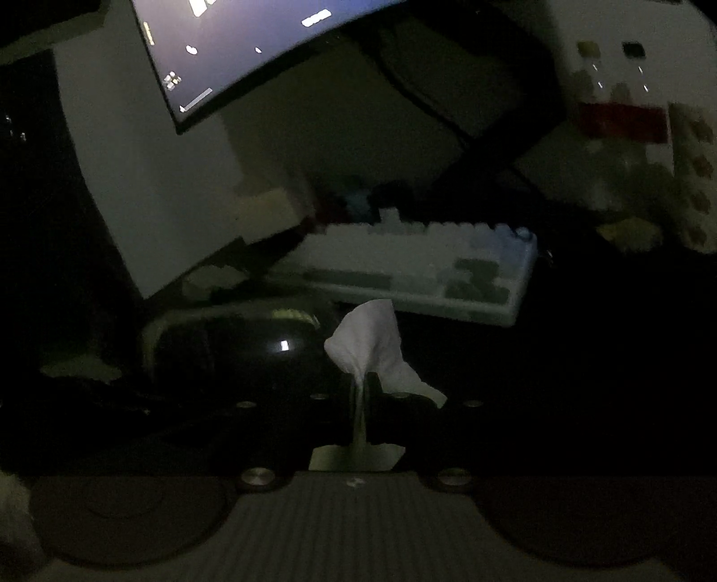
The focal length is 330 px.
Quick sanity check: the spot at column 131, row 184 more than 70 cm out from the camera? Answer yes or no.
yes
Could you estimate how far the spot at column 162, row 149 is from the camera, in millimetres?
948
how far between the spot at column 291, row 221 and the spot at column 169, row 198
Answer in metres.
0.823
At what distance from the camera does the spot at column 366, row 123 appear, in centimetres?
53.4
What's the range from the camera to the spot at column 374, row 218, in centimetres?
49.5
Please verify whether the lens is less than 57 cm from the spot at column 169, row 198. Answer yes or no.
no
